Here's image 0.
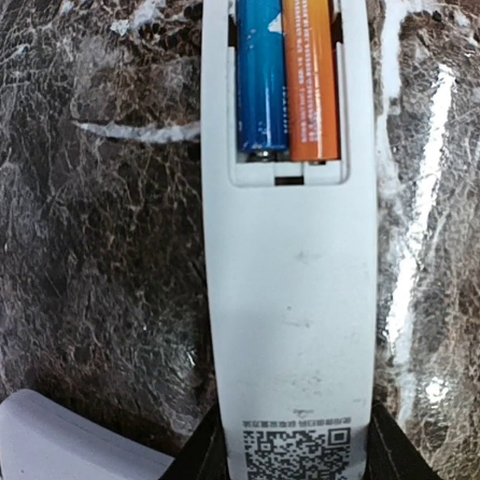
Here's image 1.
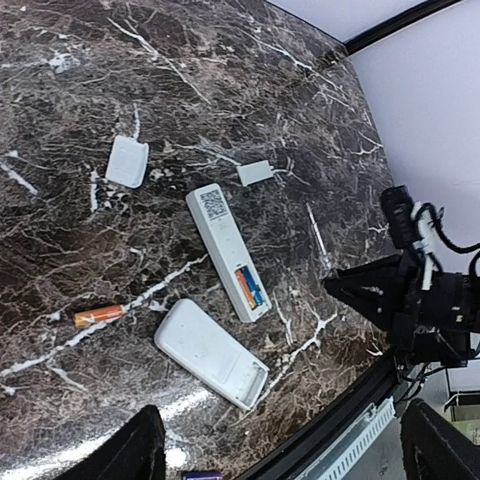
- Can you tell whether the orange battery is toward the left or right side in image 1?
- Left
